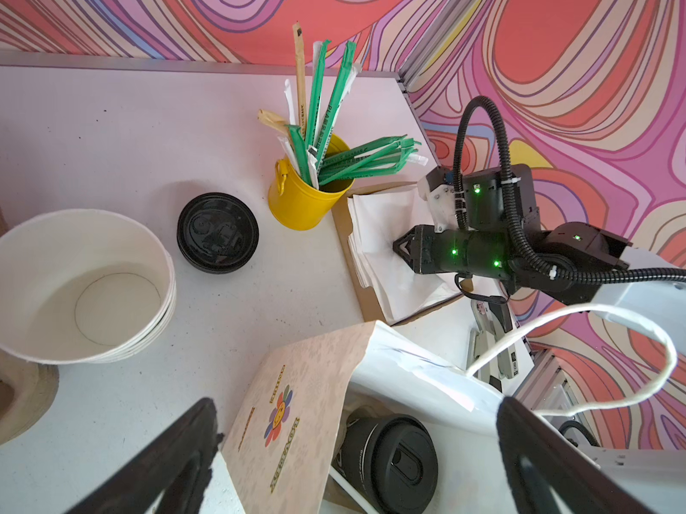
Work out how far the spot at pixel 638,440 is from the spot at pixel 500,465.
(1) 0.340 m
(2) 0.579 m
2
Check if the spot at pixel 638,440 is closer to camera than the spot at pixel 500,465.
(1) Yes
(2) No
2
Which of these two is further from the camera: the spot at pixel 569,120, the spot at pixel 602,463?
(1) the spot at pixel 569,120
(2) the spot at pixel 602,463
1
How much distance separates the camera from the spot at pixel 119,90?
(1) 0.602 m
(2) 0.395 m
2
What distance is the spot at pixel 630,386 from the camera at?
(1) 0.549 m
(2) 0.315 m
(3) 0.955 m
1
